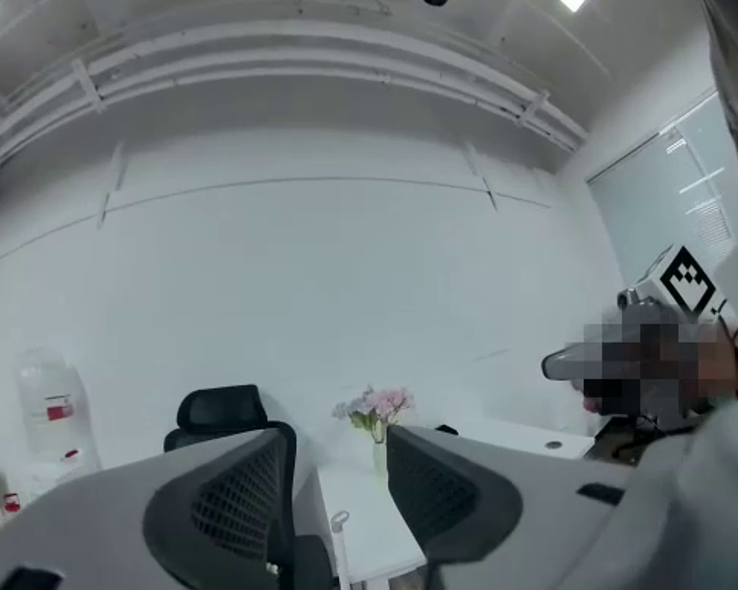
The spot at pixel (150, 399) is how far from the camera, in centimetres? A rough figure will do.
65 centimetres
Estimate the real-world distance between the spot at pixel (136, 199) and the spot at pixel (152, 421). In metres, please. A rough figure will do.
1.14 metres
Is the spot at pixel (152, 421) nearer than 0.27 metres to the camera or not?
no
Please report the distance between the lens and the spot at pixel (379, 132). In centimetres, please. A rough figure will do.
145 centimetres
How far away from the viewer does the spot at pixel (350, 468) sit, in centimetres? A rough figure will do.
75 centimetres
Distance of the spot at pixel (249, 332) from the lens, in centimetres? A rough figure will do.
87 centimetres
